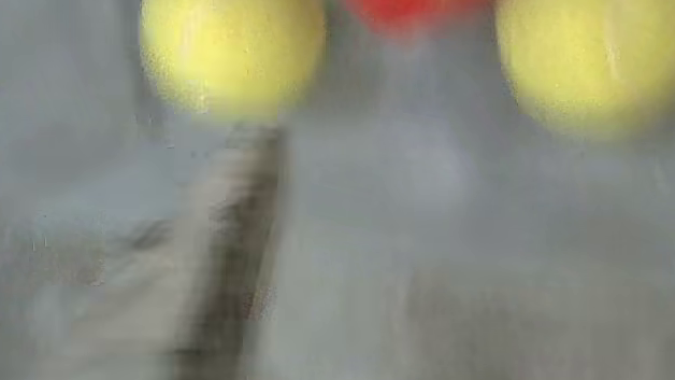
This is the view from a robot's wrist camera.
[request] For the point at (586, 6) and the point at (642, 186), whose distance to the camera is larger?
[reply] the point at (642, 186)
[request] What's the distance from my viewpoint to the point at (18, 104) (cm)?
[reply] Roughly 38.3cm.
[request] Give an estimate of the distance between the point at (18, 104) and the point at (626, 326). Give it in cm.
[reply] Estimated: 31.7cm.
[request] Please tell me the depth of the point at (626, 326) as seen from the camera. Give it in cm.
[reply] Maybe 28.3cm.
[request] Check if the point at (401, 173) is closer to camera than the point at (314, 331).
[reply] yes
[request] What's the distance from my viewpoint to the point at (113, 243) (cm)?
[reply] The point at (113, 243) sits about 39.2cm away.
